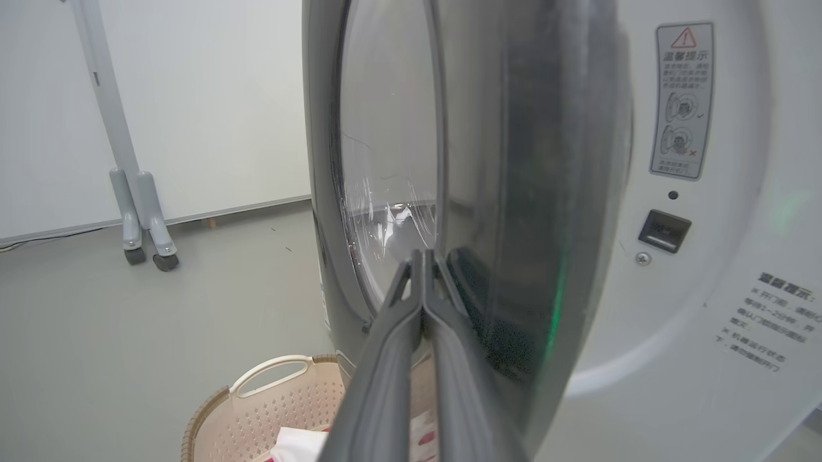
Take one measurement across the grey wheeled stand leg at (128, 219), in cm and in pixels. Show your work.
Real size: about 30.4 cm
Edges: (119, 168), (137, 263)
Size in the image = sqrt((137 - 119)^2 + (263 - 168)^2) = 97 px
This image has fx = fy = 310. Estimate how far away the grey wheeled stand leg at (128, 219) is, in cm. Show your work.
Distance from the camera = focal length * real size / size in the image = 310 * 30.4 / 97 = 97.2 cm
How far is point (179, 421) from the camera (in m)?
0.516
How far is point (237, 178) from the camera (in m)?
1.119
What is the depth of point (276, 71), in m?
1.074
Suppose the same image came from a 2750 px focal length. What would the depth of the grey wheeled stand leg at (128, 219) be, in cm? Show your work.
Distance from the camera = focal length * real size / size in the image = 2750 * 30.4 / 97 = 861.9 cm
